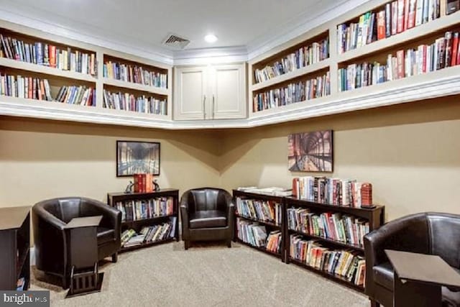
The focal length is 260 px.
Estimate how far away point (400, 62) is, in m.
2.381
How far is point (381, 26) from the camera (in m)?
2.473
